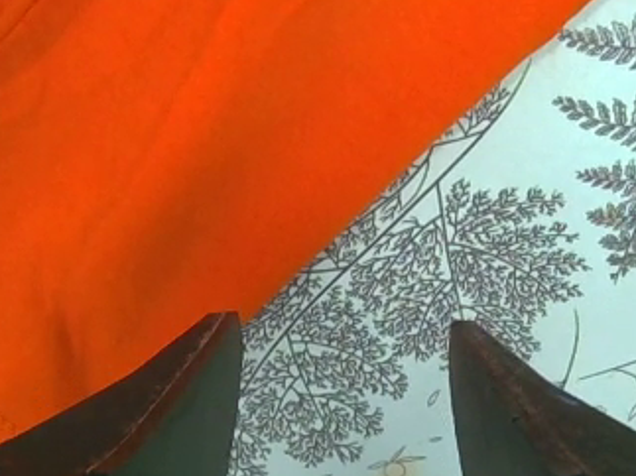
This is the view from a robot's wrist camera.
Figure out the distance from the fingertips to the orange fabric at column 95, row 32. In cm, please. No need to be exact. Digits only.

10

